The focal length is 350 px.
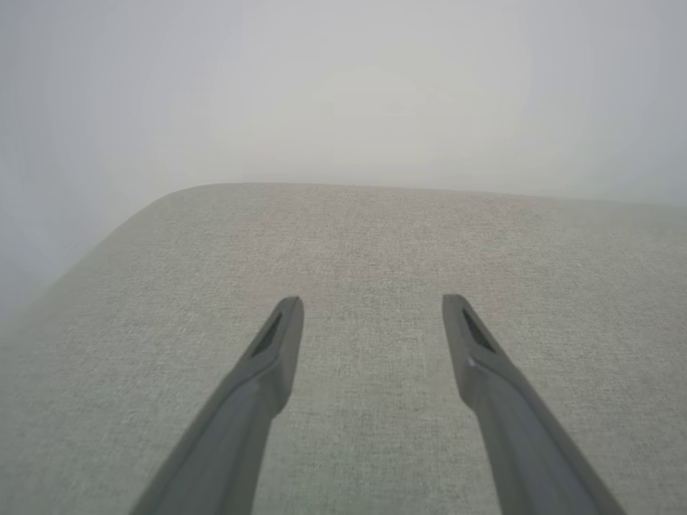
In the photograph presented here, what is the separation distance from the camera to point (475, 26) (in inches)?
16.42

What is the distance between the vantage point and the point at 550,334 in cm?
20.7

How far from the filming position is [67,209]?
0.60 m

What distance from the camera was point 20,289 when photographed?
0.69 m

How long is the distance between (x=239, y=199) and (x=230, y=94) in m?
0.19

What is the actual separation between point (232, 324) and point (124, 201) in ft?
1.52

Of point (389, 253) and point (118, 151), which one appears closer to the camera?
point (389, 253)

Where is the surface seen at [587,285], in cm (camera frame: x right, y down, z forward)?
(17.5, 2.0, 23.4)

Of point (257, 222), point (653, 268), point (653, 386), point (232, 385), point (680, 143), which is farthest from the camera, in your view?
point (680, 143)

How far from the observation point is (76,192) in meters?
0.58

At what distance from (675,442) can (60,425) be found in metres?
0.32

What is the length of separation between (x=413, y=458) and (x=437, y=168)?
447 mm

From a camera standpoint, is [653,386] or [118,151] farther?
[118,151]

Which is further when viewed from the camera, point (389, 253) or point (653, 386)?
point (389, 253)

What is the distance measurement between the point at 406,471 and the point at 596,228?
0.27 metres

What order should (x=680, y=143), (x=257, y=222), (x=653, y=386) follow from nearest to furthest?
1. (x=653, y=386)
2. (x=257, y=222)
3. (x=680, y=143)

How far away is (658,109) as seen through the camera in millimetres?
455

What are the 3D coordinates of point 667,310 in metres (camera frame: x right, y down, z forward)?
(0.217, 0.036, 0.209)

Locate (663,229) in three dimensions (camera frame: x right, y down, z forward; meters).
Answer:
(0.291, -0.025, 0.283)

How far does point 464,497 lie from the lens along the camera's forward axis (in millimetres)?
153

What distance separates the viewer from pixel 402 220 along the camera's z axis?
0.33 metres

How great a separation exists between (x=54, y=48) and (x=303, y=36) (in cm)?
32.6

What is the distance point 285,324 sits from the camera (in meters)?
0.09
